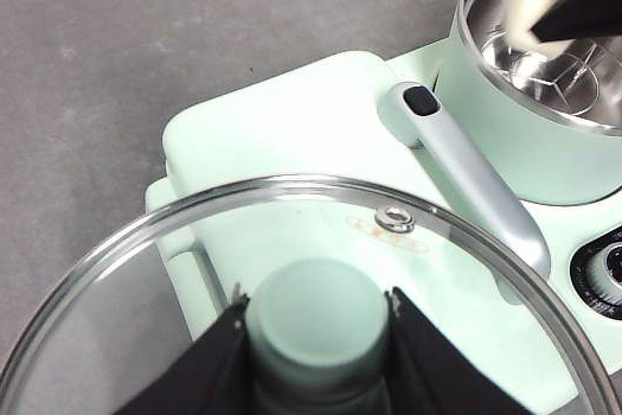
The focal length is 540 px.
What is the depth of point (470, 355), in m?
0.259
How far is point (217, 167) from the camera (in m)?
0.330
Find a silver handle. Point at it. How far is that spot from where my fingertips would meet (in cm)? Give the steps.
Where the fingertips would meet: at (323, 310), depth ≈ 12.3 cm
Silver handle: at (411, 112), depth ≈ 30.9 cm
Ahead = object depth − fingertip depth = 30.9 − 12.3 = 18.6 cm
Right of the fingertips ≈ 5.2 cm
Down from the fingertips ≈ -6.9 cm
Distance = √(ahead² + right² + down²) = √(18.6² + 5.2² + (-6.9)²) = 20.5 cm
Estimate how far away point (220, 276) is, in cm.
30.1
